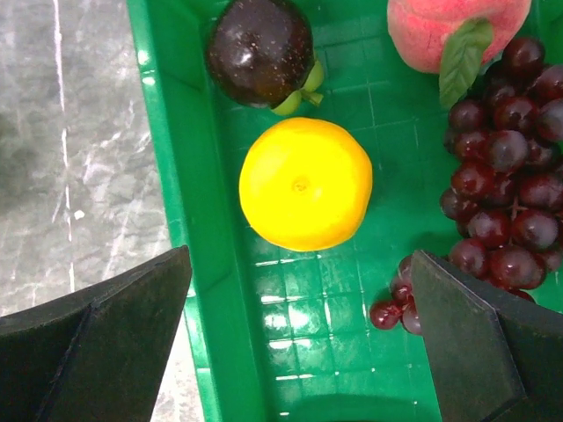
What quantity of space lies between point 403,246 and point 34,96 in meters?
0.29

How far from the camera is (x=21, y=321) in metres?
0.08

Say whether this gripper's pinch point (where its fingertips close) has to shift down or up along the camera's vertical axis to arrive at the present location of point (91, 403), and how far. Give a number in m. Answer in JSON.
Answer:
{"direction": "down", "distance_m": 0.025}

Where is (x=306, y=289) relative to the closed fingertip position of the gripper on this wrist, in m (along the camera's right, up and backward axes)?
(0.010, -0.037, -0.116)

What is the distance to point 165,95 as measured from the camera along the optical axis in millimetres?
212

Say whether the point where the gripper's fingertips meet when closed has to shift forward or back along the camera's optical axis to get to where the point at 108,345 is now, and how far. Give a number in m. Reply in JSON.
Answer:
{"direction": "back", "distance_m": 0.054}

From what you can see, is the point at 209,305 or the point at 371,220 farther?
the point at 371,220

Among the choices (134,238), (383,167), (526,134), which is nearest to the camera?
(526,134)

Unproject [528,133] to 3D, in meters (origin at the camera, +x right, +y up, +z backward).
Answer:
(0.123, 0.039, -0.179)

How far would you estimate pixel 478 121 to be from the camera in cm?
19.8

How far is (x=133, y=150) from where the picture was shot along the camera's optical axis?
28.3cm

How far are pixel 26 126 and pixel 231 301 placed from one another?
20.3 centimetres

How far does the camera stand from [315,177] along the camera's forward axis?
18.7cm

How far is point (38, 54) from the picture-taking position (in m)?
0.29

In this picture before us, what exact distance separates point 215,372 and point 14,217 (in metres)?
0.21

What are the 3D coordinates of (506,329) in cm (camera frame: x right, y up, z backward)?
(4.5, -2.4, -7.2)

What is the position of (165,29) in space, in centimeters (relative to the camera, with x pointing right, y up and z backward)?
(-6.4, 10.2, -21.9)

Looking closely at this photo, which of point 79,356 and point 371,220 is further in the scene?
point 371,220

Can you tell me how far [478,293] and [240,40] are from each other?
0.17 m

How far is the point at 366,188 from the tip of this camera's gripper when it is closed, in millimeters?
67

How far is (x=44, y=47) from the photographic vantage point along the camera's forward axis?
28.9cm

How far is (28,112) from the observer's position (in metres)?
0.30

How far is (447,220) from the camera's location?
243 mm

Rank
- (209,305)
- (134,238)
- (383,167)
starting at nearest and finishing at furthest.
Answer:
(209,305) < (383,167) < (134,238)

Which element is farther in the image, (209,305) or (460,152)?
(209,305)

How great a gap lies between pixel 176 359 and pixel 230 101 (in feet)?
0.63

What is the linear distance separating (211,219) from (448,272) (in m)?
0.16
